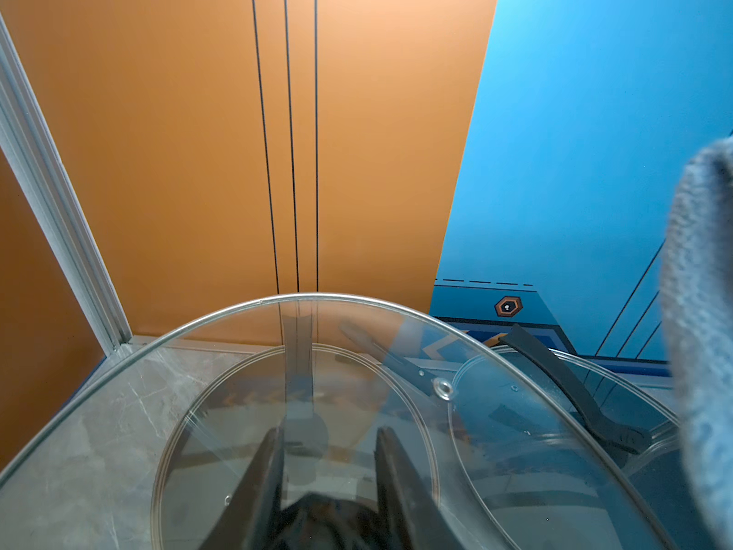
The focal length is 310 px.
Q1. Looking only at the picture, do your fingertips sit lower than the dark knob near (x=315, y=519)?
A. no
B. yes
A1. A

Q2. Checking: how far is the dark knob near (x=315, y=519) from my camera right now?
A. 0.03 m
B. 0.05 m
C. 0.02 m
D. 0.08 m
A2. D

